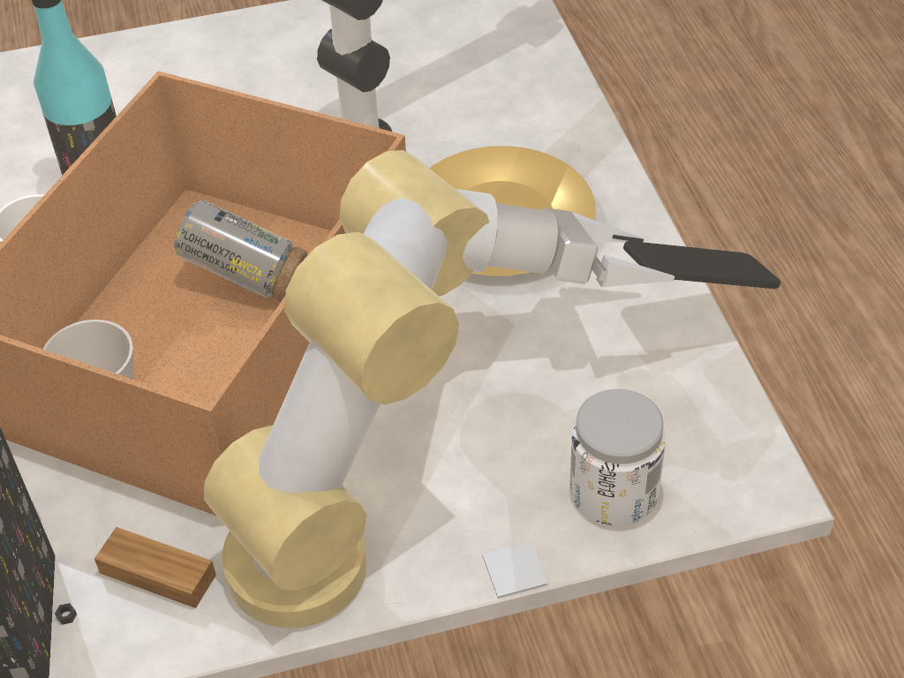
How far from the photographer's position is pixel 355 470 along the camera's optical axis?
1413mm

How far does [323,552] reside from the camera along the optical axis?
1.246 meters

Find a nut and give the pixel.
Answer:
(64,609)

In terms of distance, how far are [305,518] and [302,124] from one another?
0.509 metres

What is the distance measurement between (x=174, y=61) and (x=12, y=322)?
552mm

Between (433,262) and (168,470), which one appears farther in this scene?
(168,470)

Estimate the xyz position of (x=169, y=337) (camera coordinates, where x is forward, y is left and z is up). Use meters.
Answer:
(1.537, 0.302, 0.001)

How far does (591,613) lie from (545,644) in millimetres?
96

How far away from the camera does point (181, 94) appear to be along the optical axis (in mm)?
1581

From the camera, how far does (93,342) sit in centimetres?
145.7

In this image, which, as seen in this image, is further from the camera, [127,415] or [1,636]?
[127,415]

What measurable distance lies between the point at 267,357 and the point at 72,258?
1.033ft

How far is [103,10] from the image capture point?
11.780 feet

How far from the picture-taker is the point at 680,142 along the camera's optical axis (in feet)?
10.415

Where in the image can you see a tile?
[515, 569]

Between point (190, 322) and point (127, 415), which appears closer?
point (127, 415)

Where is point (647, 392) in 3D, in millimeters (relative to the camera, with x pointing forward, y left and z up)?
(1467, -200, -55)

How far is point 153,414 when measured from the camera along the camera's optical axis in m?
1.294

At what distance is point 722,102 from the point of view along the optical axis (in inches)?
128.43
